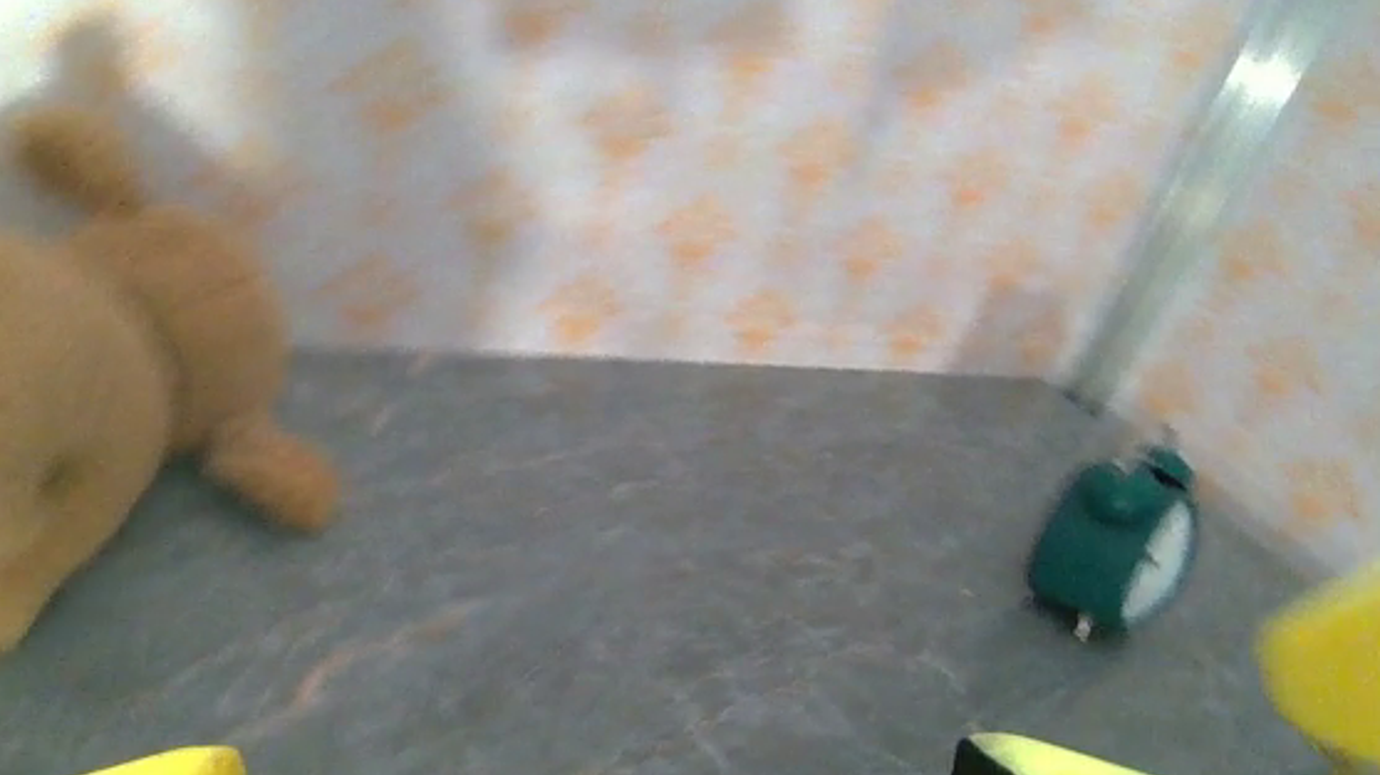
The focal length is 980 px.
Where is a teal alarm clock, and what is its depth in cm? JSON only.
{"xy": [1113, 550], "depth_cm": 49.9}
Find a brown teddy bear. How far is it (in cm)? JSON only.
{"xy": [6, 380], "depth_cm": 31.2}
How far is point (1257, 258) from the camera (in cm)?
74.3
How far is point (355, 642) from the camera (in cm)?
40.1
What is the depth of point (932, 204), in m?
0.713
